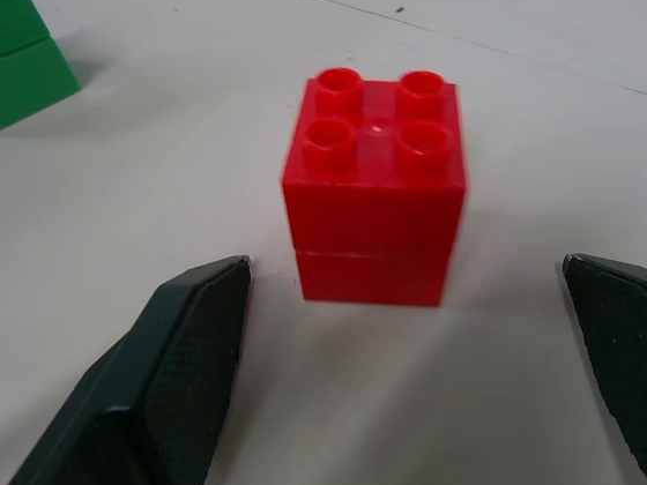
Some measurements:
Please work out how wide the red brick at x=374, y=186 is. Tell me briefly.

0.031 meters or so.

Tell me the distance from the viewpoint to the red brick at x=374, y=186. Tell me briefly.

Around 0.078 meters.

